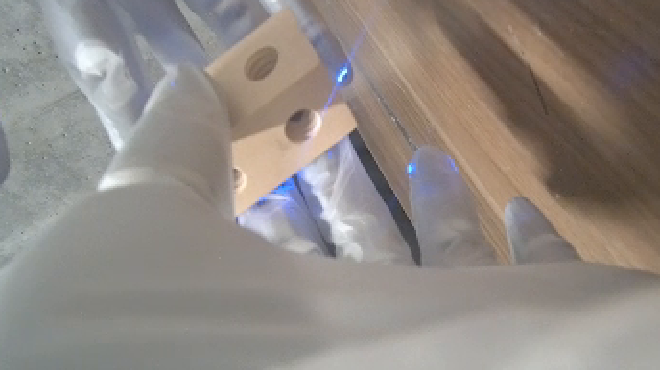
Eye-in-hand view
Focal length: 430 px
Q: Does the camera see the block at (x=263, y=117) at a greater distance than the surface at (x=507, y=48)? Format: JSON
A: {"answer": false}
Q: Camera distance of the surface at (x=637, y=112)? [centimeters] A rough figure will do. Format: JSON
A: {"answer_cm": 13}
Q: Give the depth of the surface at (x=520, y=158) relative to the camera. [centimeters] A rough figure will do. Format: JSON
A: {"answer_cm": 22}
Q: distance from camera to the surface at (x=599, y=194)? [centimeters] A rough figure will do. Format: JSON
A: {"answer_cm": 16}
